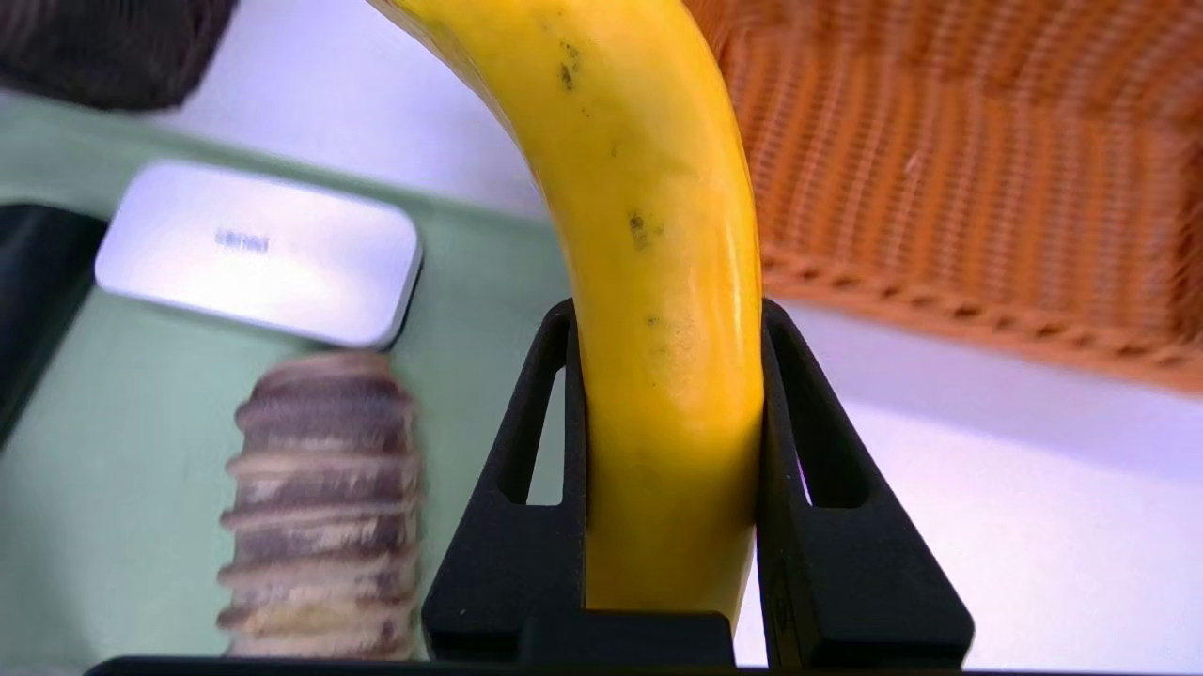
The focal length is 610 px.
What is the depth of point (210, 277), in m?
0.240
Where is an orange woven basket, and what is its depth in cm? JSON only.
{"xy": [975, 130], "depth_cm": 28.4}
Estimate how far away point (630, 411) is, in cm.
8.7
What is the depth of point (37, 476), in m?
0.250
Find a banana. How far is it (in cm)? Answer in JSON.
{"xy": [590, 71], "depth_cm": 7.6}
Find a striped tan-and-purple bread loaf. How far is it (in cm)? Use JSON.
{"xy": [320, 578], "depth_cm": 20.5}
